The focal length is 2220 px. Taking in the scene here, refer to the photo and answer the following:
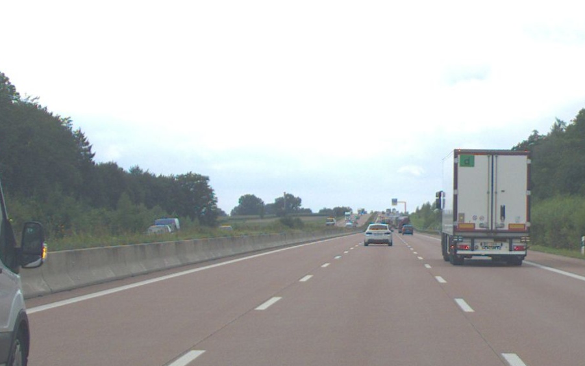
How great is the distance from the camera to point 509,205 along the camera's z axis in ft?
241

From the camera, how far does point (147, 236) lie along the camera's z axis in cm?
6168

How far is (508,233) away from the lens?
242 feet

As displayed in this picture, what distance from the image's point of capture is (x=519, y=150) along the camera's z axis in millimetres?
73419

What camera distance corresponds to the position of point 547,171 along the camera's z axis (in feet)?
240

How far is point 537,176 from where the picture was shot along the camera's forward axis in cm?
7353
